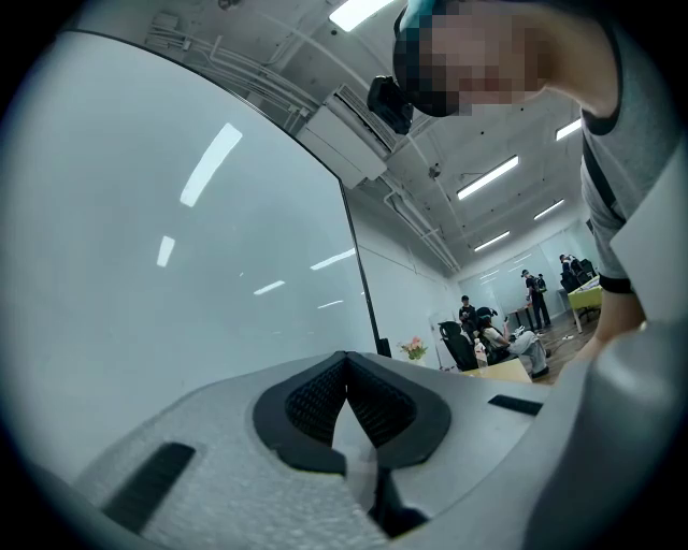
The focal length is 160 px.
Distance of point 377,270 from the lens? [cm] 194.1 cm
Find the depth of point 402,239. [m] 3.122 m
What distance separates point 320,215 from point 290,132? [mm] 1807 mm
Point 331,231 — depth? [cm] 37.5 cm
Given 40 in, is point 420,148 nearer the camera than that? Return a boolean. false
